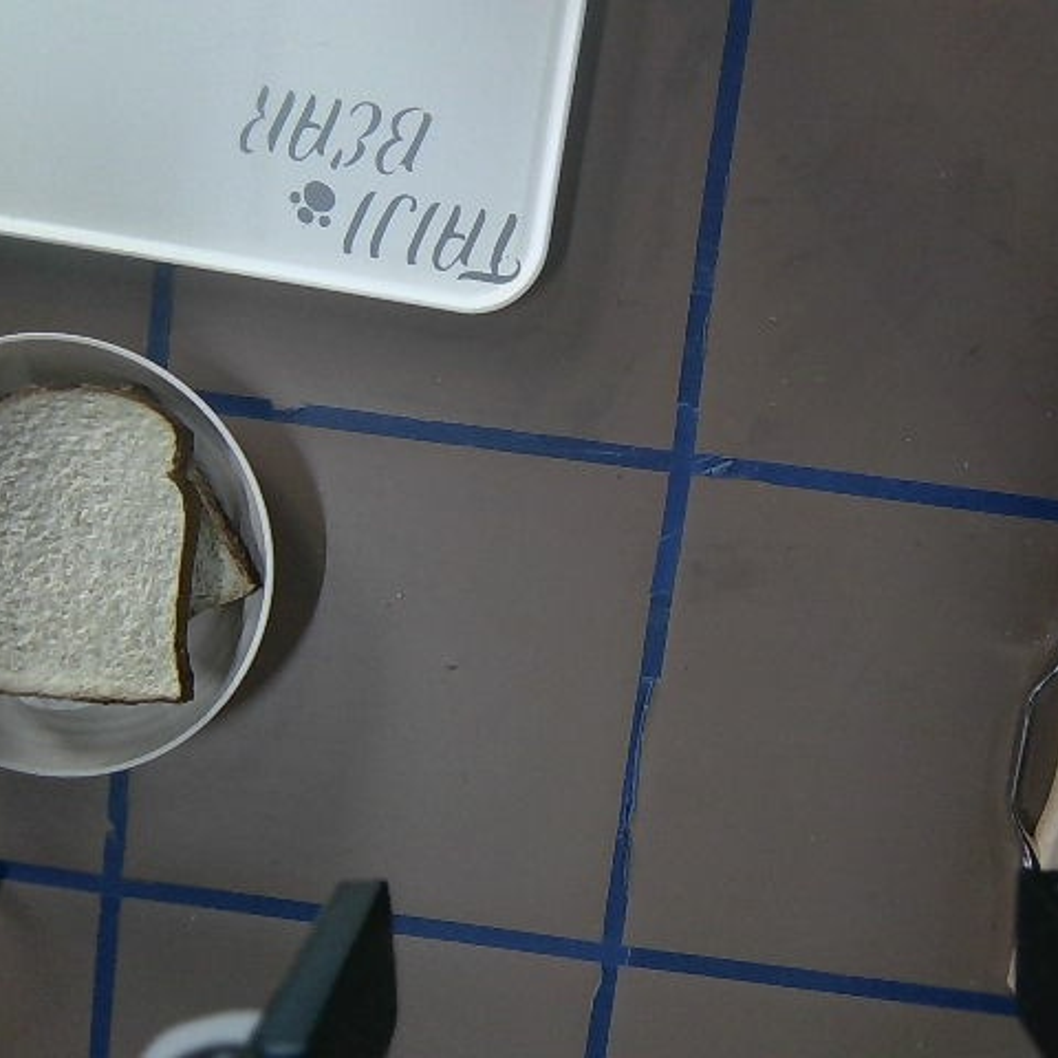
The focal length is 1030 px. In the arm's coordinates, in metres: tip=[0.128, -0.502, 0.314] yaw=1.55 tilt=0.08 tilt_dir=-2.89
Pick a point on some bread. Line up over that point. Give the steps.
Bread: at (67, 534)
Going straight down, the gripper lands at: (664, 628)
Error right in the picture ≈ -0.255 m
Error up in the picture ≈ 0.050 m
Picture right, in the arm's axes = (cos(yaw), sin(yaw)) = (cos(1.55), sin(1.55)) = (0.021, 1.000)
Picture up, in the arm's axes = (-sin(yaw), cos(yaw)) = (-1.000, 0.021)
Move = error right · picture right + error up · picture up = -0.255 · (0.021, 1.000) + 0.050 · (-1.000, 0.021) = (-0.055, -0.254) m
New position = tip + move = (0.128, -0.502) + (-0.055, -0.254) = (0.073, -0.756) m
Distance to move = √((-0.055)² + (-0.254)²) = 0.260 m
Lined up before the move (within 0.02 m)? 0.260 ≥ 0.02, so no
